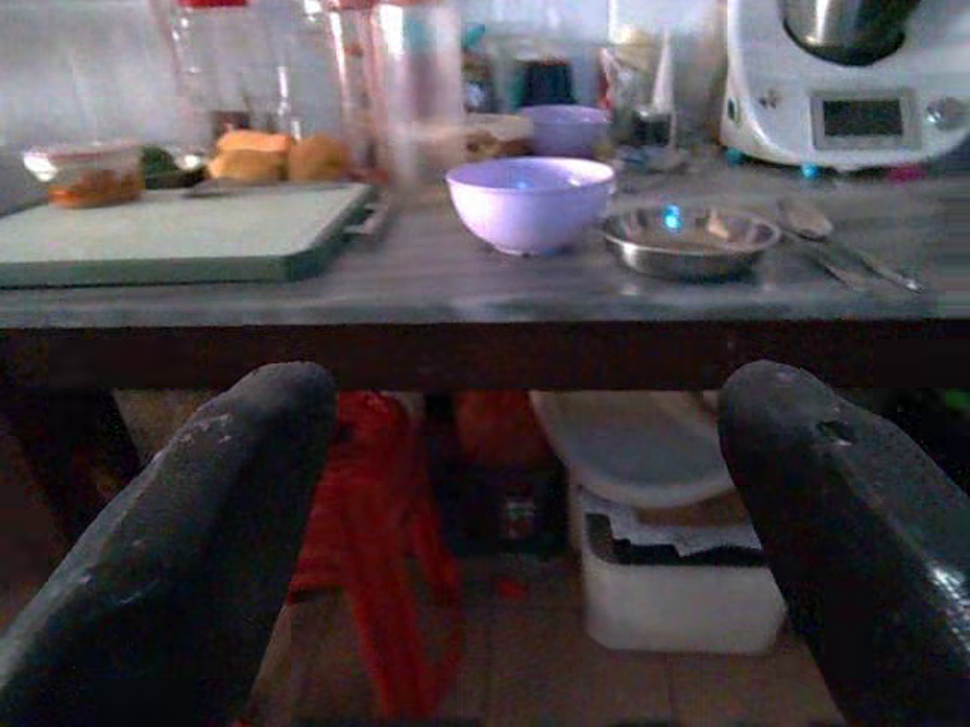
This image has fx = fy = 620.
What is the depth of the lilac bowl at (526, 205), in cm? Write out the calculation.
Real size ≈ 12.2 cm
Edge pixels: (453, 205), (608, 205)
Size in pixels = 608 − 453 = 155 px
Depth = focal length × real size ÷ size in pixels = 620 × 12.2 ÷ 155 = 48.8 cm
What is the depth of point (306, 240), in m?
0.496
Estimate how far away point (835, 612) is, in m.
0.069
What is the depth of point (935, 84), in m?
0.730
